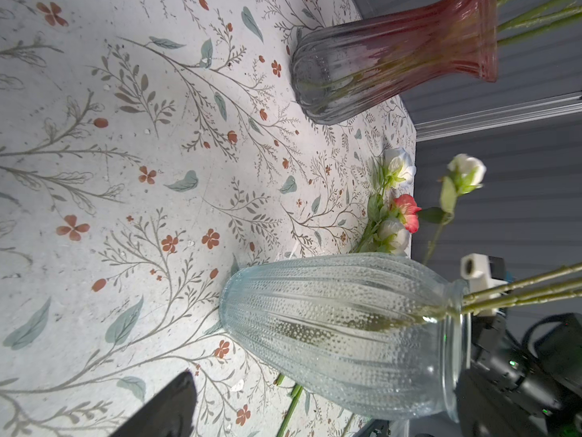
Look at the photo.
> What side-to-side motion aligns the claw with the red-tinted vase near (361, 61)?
1.7 in right
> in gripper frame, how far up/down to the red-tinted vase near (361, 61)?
4.4 in up
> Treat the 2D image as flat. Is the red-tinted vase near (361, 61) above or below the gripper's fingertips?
above
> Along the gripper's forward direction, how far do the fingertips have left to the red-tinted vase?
~10.9 in
